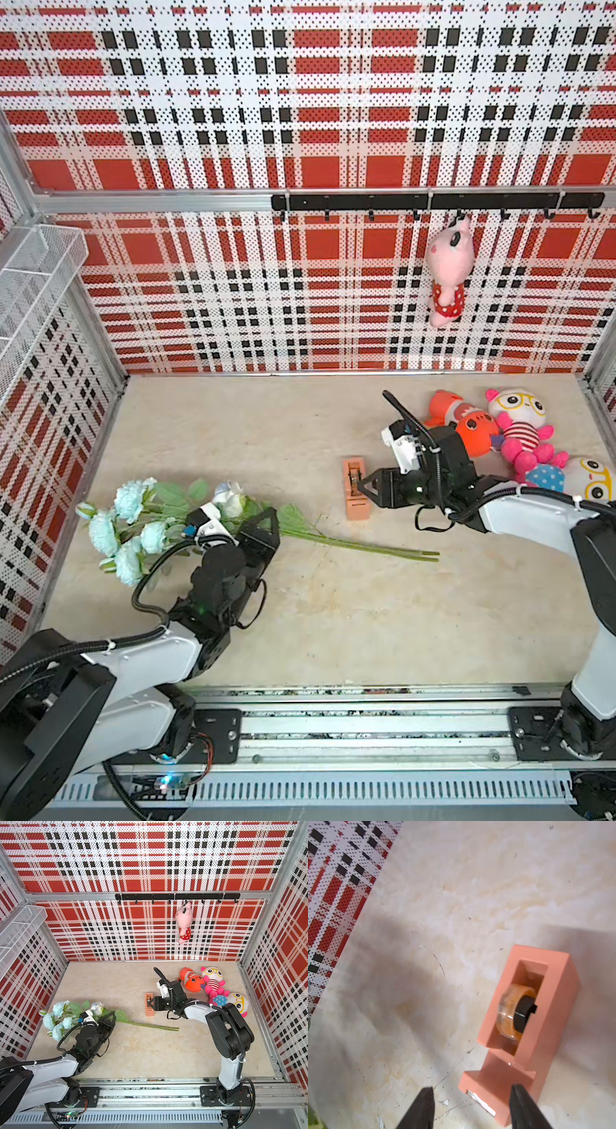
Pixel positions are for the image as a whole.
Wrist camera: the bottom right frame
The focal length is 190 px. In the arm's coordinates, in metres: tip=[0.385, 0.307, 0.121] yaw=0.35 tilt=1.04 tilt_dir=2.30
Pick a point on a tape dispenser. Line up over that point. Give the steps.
Tape dispenser: at (530, 1013)
Going straight down, the gripper lands at: (505, 1102)
Offset right in the picture: about 0.024 m
Offset up in the picture: about 0.052 m
Picture right, in the arm's axes = (cos(yaw), sin(yaw)) = (cos(0.35), sin(0.35)) = (0.939, 0.343)
Picture up, in the arm's axes = (-sin(yaw), cos(yaw)) = (-0.343, 0.939)
Move = offset right * picture right + offset up * picture up = 0.024 * (0.939, 0.343) + 0.052 * (-0.343, 0.939) = (0.005, 0.057) m
New position = tip + move = (0.385, 0.307) + (0.005, 0.057) = (0.390, 0.364) m
Length of the move = sqrt(0.005^2 + 0.057^2) = 0.057 m
Lined up to begin with (within 0.02 m)? 0.057 >= 0.02, so no
